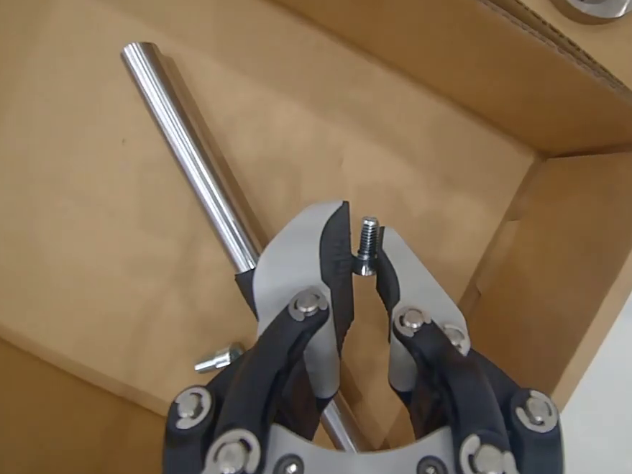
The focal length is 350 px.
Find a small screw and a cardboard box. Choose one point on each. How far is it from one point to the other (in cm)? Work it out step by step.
Small screw: pixel (367, 249), depth ~ 12.7 cm
Cardboard box: pixel (34, 88), depth ~ 14.4 cm
Difference across the image ~ 16.2 cm
Depth difference = 14.4 - 12.7 = 1.7 cm
Straight-line distance = sqrt(difference across the image**2 + depth difference**2) = sqrt(16.2**2 + 1.7**2) = 16.3 cm
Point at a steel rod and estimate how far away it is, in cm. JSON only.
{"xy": [192, 153], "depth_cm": 14.5}
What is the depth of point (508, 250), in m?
0.17
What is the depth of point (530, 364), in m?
0.13
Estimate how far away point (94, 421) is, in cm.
15.0
